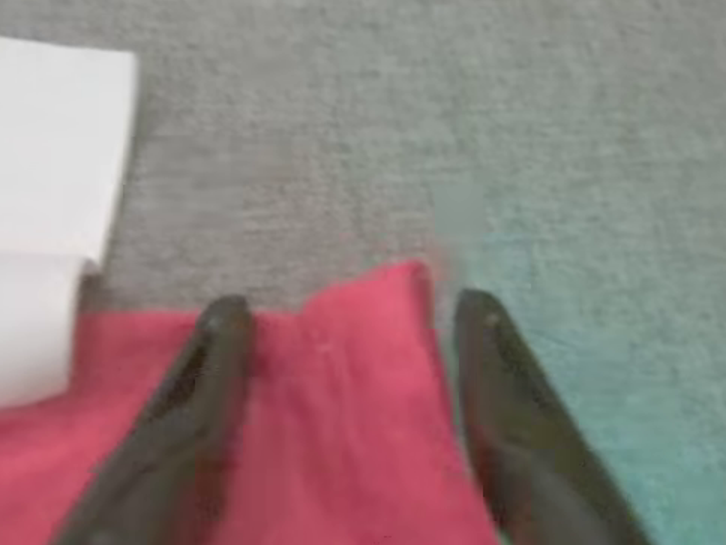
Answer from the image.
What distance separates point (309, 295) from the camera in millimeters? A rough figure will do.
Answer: 106 mm.
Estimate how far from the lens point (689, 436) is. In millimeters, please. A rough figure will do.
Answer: 111 mm.
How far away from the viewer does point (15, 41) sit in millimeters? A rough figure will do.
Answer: 110 mm.
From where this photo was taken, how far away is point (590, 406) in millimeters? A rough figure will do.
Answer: 109 mm.
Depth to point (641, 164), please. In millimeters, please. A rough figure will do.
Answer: 125 mm.
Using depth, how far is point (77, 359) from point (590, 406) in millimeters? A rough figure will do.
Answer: 72 mm.
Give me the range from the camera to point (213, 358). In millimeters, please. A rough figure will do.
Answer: 93 mm.
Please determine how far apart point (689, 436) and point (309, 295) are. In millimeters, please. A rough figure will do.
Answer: 60 mm.
